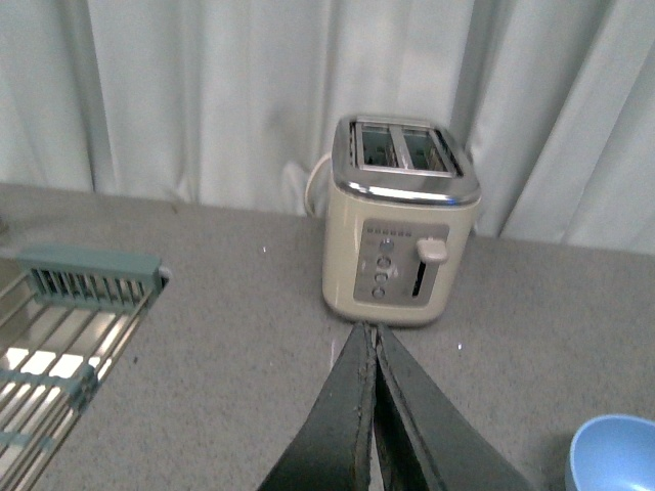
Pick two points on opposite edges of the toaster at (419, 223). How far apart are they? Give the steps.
Physical size: about 14.5 cm
Edges: (327, 213), (470, 229)
Apparent size = sqrt((470 - 327)^2 + (229 - 213)^2) = 144 px
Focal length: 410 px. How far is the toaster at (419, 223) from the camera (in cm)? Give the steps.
Depth = focal length * physical size / apparent size = 410 * 14.5 / 144 = 41.3 cm
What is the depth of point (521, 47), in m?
0.495
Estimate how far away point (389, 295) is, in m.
0.447
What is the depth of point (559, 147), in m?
0.556
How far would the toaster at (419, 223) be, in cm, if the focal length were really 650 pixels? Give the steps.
Depth = focal length * physical size / apparent size = 650 * 14.5 / 144 = 65.5 cm
